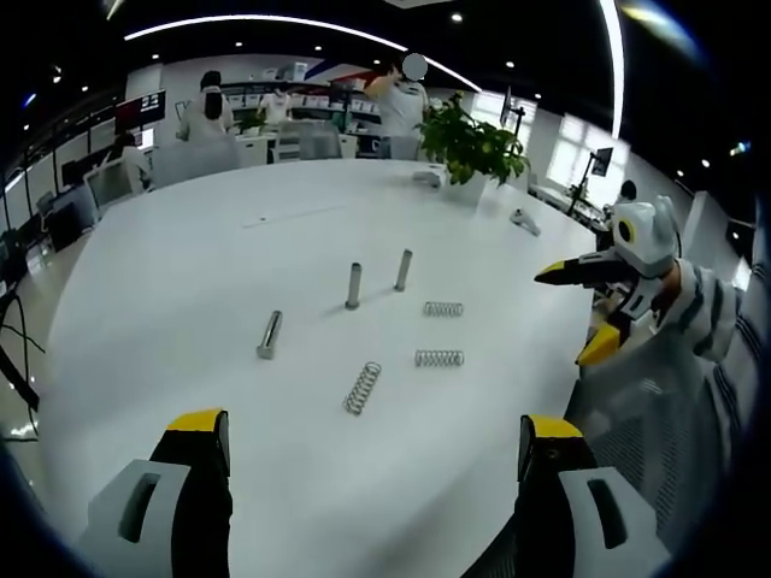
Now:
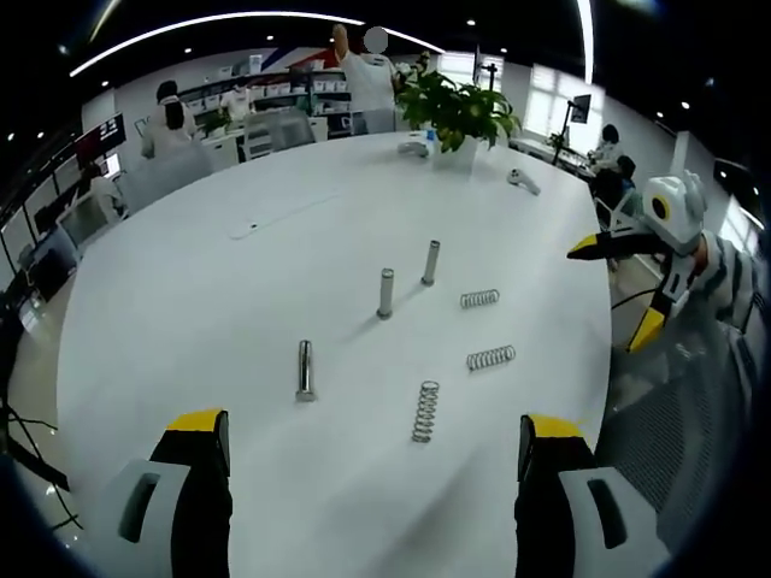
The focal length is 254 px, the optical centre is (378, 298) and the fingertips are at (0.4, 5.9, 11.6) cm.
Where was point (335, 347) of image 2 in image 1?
[301, 322]
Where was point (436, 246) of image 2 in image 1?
[409, 255]
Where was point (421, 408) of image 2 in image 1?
[358, 384]
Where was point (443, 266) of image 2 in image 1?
[419, 281]
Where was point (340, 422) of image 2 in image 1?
[287, 379]
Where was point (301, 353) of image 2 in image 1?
[272, 320]
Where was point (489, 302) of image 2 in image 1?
[452, 314]
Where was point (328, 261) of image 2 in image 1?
[317, 258]
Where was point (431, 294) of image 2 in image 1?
[399, 298]
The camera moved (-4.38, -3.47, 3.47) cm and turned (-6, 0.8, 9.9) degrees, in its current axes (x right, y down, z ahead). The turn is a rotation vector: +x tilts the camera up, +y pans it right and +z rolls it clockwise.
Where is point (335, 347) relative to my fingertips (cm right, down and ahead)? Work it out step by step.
Match in image 1: (301, 322)
Lens distortion: small
Without the rotation = (301, 322) rotated by (6, -0.8, -9.9) degrees = (301, 309)
Parallax in y = 309 - 347 = -38 px
Pixels from centre = 309 - 298 = 11 px
Depth = (focal length * move down - pixels from centre * move ahead) / parallax = (254 * (-3.47) - 11 * 3.47) / (-38) = (-881.38 - 38.17) / (-38) = -919.55 / (-38) = 24.2 cm
Right of the camera: about -4.2 cm
Down from the camera: about 4.8 cm
From the fingertips = (right, down, depth) - fingertips = (-4.2, 4.8, 24.2) - (0.4, 5.9, 11.6) = (-4.6, -1.1, 12.6) cm
Would closing now pinch that exact spot? no
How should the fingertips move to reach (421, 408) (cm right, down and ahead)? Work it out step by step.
Match in image 1: (358, 384)
Lens distortion: small
Without the rotation = (358, 384) rotated by (6, -0.8, -9.9) degrees = (367, 358)
Parallax in x = 367 - 421 = -54 px
Pixels from centre = 367 - 378 = -11 px
Depth = (focal length * move right - pixels from centre * move ahead) / parallax = (254 * (-4.38) - (-11) * 3.47) / (-54) = (-1112.52 - (-38.17)) / (-54) = -1074.35 / (-54) = 19.9 cm
Right of the camera: about 3.6 cm
Down from the camera: about 9.3 cm
From the fingertips = (right, down, depth) - fingertips = (3.6, 9.3, 19.9) - (0.4, 5.9, 11.6) = (3.2, 3.4, 8.3) cm
Would closing now pinch that exact spot? no
